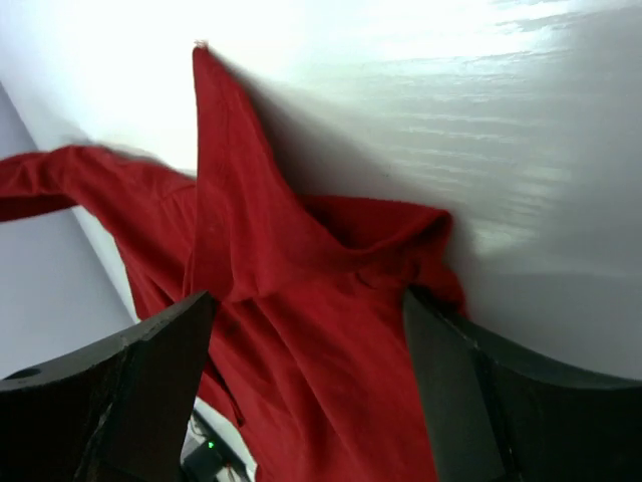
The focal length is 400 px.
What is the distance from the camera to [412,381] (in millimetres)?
155

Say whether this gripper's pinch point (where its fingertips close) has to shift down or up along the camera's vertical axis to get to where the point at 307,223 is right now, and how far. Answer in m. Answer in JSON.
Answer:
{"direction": "up", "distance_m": 0.027}

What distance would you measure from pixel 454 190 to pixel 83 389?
0.100 m

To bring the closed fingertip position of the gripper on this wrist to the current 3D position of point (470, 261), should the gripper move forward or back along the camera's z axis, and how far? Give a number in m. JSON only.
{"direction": "back", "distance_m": 0.028}

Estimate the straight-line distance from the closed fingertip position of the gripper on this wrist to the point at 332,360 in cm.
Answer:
4.8

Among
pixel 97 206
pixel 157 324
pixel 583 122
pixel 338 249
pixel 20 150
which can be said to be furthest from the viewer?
pixel 20 150

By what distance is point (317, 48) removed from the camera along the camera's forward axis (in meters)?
0.122

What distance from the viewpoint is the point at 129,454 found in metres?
0.085

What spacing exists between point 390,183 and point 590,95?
0.060m

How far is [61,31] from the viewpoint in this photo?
264mm

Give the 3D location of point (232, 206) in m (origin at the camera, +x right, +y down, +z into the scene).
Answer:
(-0.041, -0.017, 0.179)

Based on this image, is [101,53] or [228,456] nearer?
[101,53]

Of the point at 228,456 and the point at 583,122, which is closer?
the point at 583,122

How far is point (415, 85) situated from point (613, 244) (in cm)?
6.2

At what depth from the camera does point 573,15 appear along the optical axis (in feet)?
0.248

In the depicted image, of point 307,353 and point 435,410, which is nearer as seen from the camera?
point 435,410

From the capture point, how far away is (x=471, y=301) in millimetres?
129

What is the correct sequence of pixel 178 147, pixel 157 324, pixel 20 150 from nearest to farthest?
pixel 157 324 → pixel 178 147 → pixel 20 150

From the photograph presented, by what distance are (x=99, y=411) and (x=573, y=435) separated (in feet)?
0.259

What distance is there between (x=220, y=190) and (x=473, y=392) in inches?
5.54

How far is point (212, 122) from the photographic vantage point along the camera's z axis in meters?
0.173

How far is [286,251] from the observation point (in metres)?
0.154

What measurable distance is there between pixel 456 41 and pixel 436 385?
0.291ft

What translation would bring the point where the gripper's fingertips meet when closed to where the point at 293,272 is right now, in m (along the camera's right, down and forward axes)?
(-0.006, -0.008, 0.006)

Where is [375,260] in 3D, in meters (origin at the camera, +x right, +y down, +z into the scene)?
(0.018, 0.006, 0.134)

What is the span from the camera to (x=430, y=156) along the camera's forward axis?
11.3 cm

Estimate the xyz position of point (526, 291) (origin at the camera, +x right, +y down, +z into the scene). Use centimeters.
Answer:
(5.8, 1.4, 11.3)
